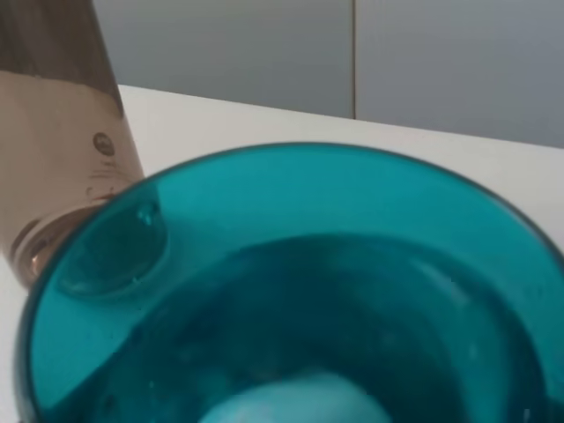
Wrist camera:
Which sits further from the lens, point (272, 85) or point (475, 142)? Point (272, 85).
What is the distance between the camera and point (528, 175)? About 24.0 centimetres.
Point (403, 76) and point (355, 136): which one is nearer to the camera? Point (355, 136).
Judge whether point (347, 16) lies more than 19 centimetres away from the camera. Yes.
Can you estimate how far point (272, 85) is from point (403, 76)? About 11.7 centimetres.
